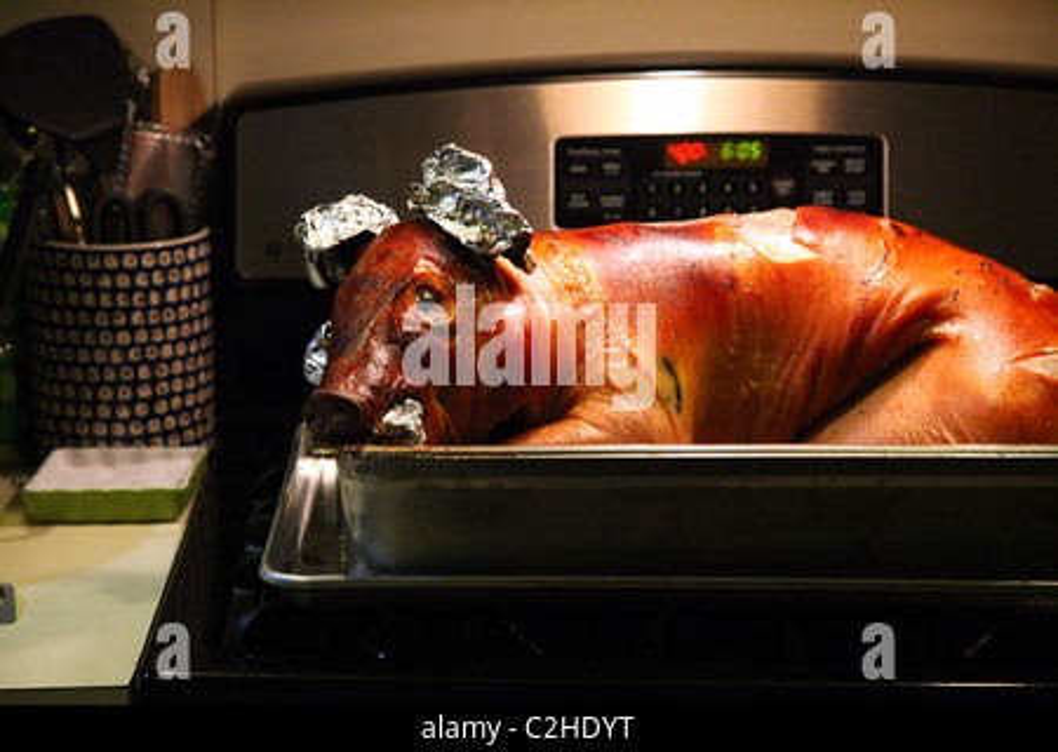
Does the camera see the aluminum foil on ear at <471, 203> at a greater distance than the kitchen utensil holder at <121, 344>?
no
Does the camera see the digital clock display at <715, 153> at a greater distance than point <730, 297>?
yes
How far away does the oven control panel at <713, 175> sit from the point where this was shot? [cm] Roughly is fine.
It's about 159 centimetres away.
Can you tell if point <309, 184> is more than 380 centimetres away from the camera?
no
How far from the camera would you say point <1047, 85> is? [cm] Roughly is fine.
Maybe 161 centimetres.
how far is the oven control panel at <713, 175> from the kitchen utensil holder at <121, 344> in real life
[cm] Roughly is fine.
About 49 centimetres.
